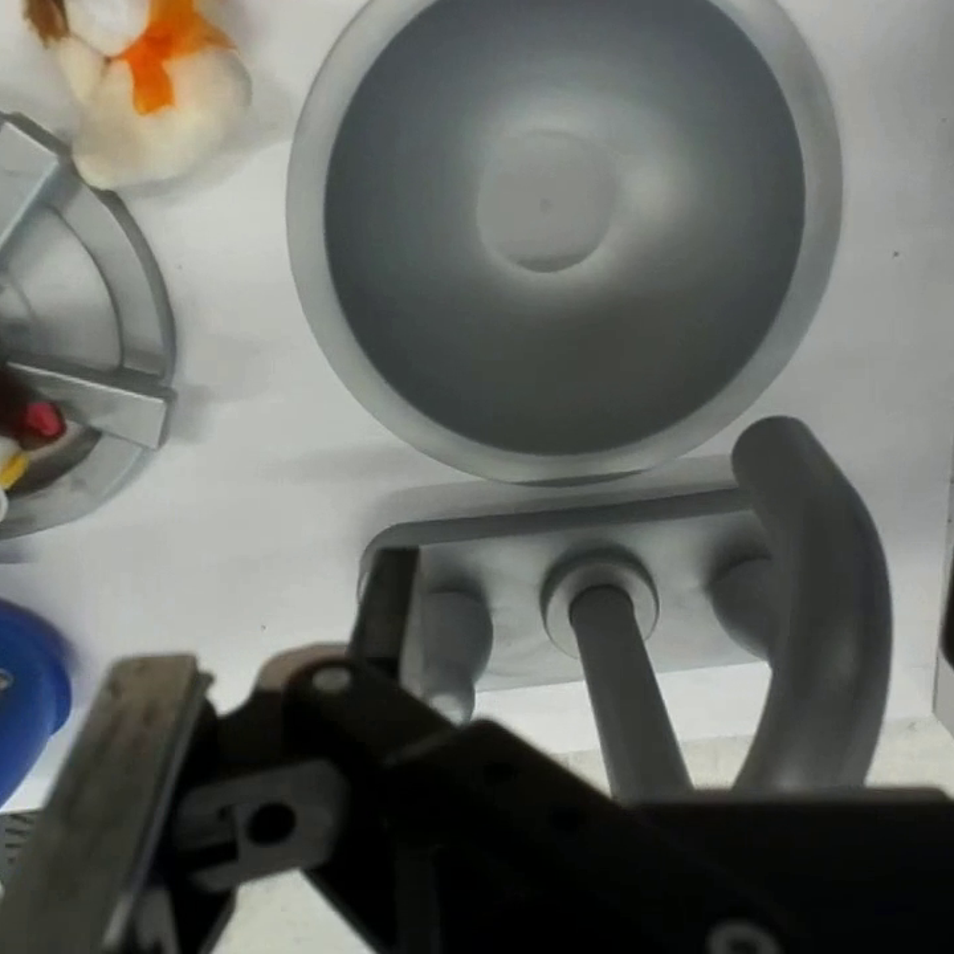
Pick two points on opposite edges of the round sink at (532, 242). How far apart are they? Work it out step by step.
Actual size: about 16.3 cm
Endpoints: (288, 242), (838, 242)
Size in the image = 838 - 288 = 550 px
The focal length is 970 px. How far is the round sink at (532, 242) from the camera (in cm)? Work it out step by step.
Distance from the camera = focal length * actual size / size in the image = 970 * 16.3 / 550 = 28.7 cm
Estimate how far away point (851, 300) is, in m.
0.303
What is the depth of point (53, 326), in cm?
28.3
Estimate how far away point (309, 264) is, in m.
0.282
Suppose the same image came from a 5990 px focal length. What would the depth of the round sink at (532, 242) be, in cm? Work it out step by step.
Distance from the camera = focal length * actual size / size in the image = 5990 * 16.3 / 550 = 177.5 cm
